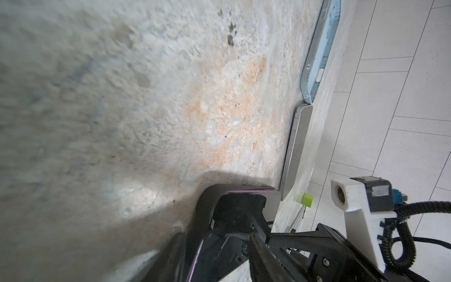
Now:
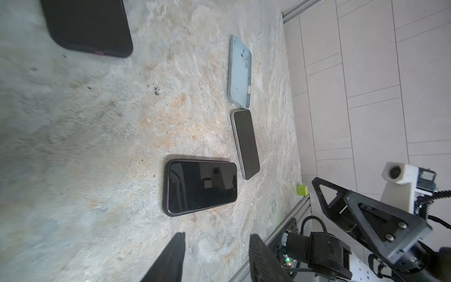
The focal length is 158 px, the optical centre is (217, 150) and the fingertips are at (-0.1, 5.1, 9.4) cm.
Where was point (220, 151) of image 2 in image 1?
[271, 165]
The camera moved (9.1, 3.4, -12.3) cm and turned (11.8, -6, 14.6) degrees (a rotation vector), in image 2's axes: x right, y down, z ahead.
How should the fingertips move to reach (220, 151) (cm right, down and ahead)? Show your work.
In image 1: (271, 165)
Lens distortion: small
Without the rotation = (271, 165) rotated by (-11.8, 6, -14.6) degrees = (299, 182)
Parallax in x = 299 - 220 = 79 px
Pixels from centre = 299 - 217 = 82 px
Depth = (focal length × move right - pixels from centre × move ahead) / parallax = (158 × 9.1 - 82 × (-12.3)) / 79 = (1437.8 - (-1008.6)) / 79 = 2446.4 / 79 = 31.0 cm
Right of the camera = (x - centre x) × depth / focal length = (220 - 217) × 31.0 / 158 = 0.6 cm
Down from the camera = (y - centre y) × depth / focal length = (151 - 150) × 31.0 / 158 = 0.2 cm
From the fingertips = (right, down, depth) - fingertips = (0.6, 0.2, 31.0) - (-0.1, 5.1, 9.4) = (0.7, -4.9, 21.6) cm
Between the fingers? no
